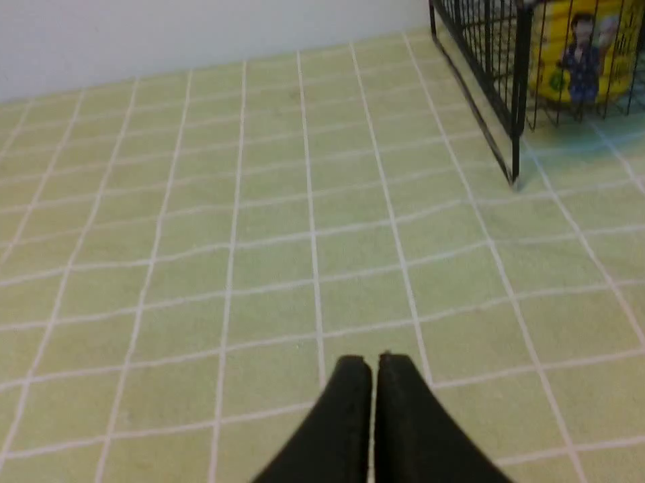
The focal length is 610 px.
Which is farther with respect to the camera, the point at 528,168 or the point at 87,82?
the point at 87,82

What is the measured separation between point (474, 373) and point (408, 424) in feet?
0.622

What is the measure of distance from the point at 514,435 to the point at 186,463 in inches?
5.34

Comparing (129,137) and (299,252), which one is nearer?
(299,252)

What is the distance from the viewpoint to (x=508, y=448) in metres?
0.236

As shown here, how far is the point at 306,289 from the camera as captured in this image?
12.73 inches

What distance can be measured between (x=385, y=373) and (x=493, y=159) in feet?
1.006

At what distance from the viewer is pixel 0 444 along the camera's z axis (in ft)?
0.917

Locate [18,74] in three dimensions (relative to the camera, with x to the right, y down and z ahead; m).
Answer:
(-0.267, -0.148, 0.557)

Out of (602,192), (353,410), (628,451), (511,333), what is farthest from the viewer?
(602,192)

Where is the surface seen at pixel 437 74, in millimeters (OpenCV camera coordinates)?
(92, -134, 483)

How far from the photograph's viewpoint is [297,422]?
26.2cm

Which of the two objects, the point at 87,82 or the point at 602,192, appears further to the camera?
the point at 87,82

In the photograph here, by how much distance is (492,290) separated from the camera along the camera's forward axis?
0.988ft

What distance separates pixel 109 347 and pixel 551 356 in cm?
21.6

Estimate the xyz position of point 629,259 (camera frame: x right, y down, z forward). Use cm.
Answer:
(15.6, 0.9, 30.1)

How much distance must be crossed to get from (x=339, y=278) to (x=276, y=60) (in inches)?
11.46

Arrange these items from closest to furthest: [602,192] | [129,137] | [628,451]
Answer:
1. [628,451]
2. [602,192]
3. [129,137]

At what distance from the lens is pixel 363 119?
0.448 metres

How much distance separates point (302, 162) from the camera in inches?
16.45

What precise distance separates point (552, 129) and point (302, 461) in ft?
1.222

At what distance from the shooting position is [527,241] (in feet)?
1.059

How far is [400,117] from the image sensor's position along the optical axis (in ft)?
1.450
